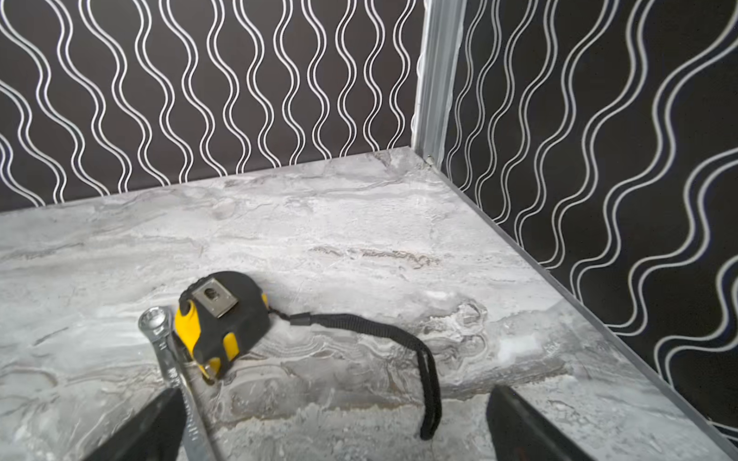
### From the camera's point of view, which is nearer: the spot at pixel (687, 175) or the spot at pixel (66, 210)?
The spot at pixel (687, 175).

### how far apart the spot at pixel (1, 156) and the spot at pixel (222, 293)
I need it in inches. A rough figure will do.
16 inches.

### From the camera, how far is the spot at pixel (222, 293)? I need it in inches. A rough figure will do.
9 inches.

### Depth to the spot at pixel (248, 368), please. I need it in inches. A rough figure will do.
8 inches.

